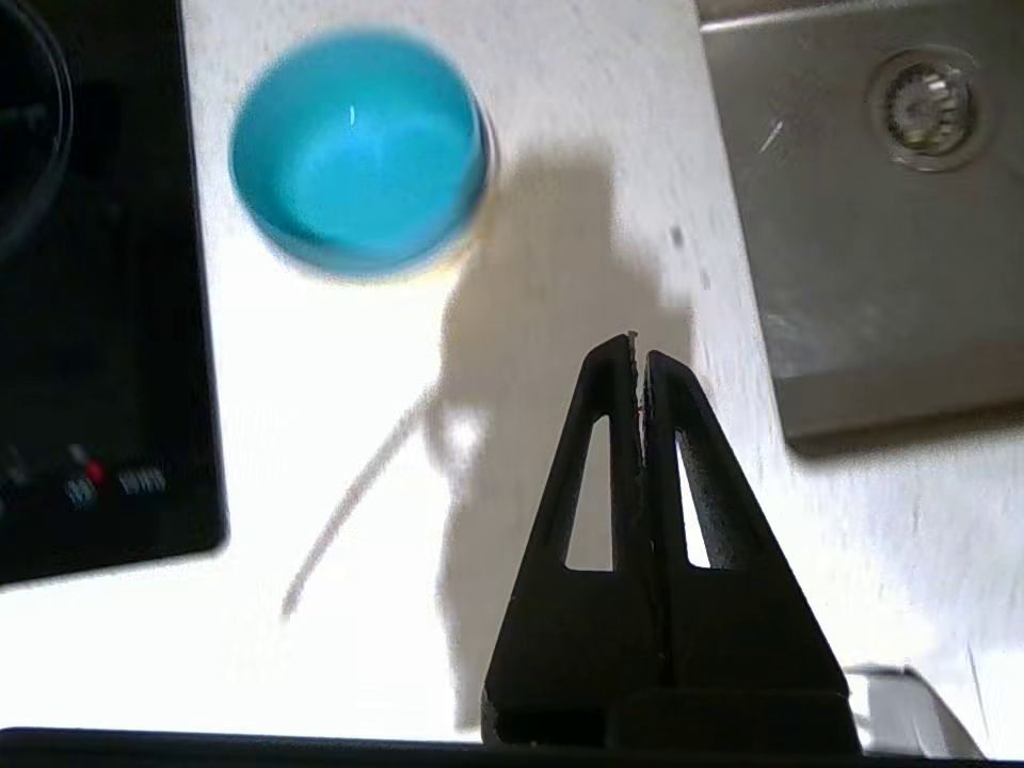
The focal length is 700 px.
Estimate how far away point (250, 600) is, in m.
0.345
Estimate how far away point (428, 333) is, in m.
0.354
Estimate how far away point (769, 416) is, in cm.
34.4
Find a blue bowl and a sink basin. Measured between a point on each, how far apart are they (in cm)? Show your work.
Blue bowl: pixel (361, 149), depth ≈ 34.8 cm
Sink basin: pixel (947, 213), depth ≈ 37.1 cm
Offset in the image plane ≈ 30.8 cm
Depth offset = 37.1 - 34.8 = 2.3 cm
Total distance = √(offset in the image plane² + depth offset²) = √(30.8² + 2.3²) = 30.9 cm
